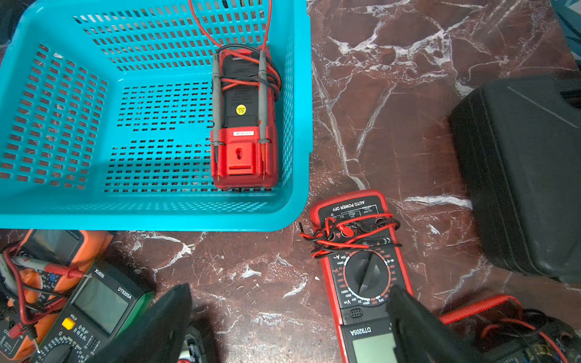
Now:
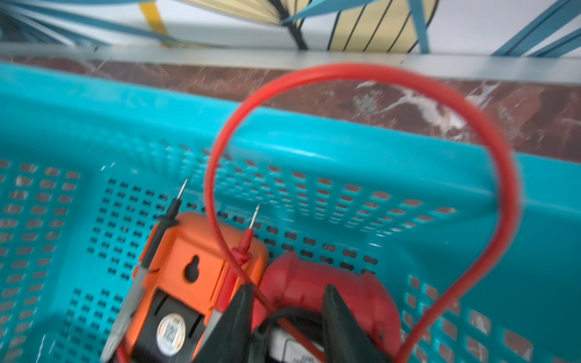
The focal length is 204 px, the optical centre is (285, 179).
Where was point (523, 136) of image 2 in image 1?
[325, 18]
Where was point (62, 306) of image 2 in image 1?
[106, 158]
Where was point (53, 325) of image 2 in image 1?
[102, 167]
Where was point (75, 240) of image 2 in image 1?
[109, 121]
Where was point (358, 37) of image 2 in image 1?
out of view
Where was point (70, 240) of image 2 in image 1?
[106, 121]
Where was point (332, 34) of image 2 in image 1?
out of view
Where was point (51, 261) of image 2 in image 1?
[98, 129]
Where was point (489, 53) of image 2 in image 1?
out of view
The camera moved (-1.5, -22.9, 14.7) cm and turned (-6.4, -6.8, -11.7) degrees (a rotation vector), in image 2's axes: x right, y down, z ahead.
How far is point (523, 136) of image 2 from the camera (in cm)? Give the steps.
Match in image 1: (325, 18)
Lens distortion: small, but non-square pixels can throw off triangulation
Depth ≈ 14.6 cm
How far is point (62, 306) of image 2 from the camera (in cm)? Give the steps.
Match in image 1: (106, 158)
Lens distortion: small, but non-square pixels can throw off triangulation
Depth ≈ 18.9 cm
